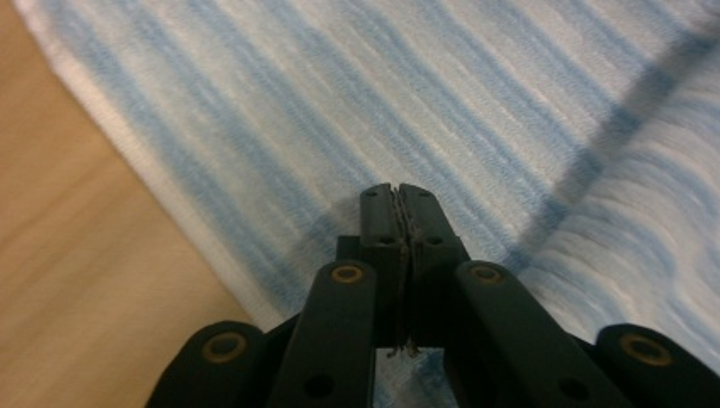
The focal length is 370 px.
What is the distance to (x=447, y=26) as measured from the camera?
128mm

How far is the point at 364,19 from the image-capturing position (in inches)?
5.06

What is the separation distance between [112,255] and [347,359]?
0.099 m

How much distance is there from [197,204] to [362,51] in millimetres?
75

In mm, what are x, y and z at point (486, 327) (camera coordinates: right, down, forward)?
(20, 19, 58)

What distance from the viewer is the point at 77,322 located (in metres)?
0.112

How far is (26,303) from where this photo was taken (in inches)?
4.43

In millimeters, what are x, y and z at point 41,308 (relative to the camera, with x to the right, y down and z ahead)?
(-98, 32, 112)

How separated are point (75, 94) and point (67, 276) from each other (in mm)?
61

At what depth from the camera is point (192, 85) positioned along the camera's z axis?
4.91 inches

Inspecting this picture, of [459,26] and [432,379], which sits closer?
[432,379]

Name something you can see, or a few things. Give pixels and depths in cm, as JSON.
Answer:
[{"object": "towel", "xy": [338, 102], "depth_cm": 12.3}]

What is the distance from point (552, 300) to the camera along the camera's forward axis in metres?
0.093

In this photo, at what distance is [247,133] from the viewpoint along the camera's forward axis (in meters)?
0.122

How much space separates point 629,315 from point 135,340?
13.8cm

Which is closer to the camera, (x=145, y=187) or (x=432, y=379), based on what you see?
(x=432, y=379)

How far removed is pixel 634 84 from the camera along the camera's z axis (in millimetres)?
124
